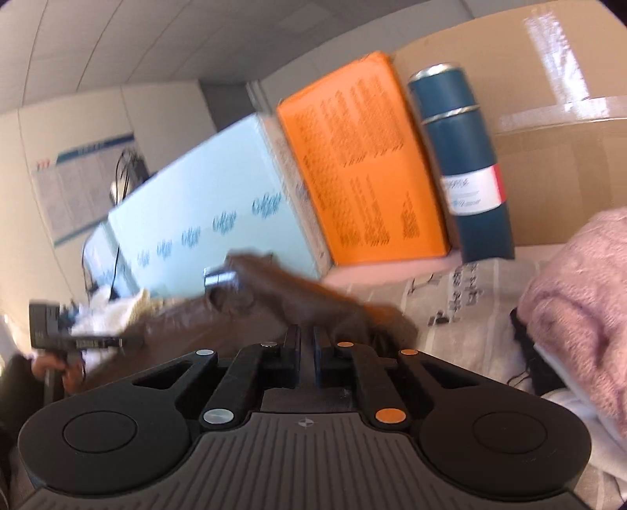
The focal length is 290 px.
The depth at the blue bottle seen at (466, 165) is 23.3 cm.
The camera sees point (403, 272) at a depth of 37.6 cm.
Out of point (222, 407) and point (405, 295), closest to the camera is point (222, 407).
The z-distance from the camera to point (190, 90) is 310.5 cm.
The depth at point (511, 155) is 25.5 cm.
Judging by eye, point (132, 195) is 53.5 cm from the camera.
Measured from the camera, point (135, 204) is 54.2 cm away.
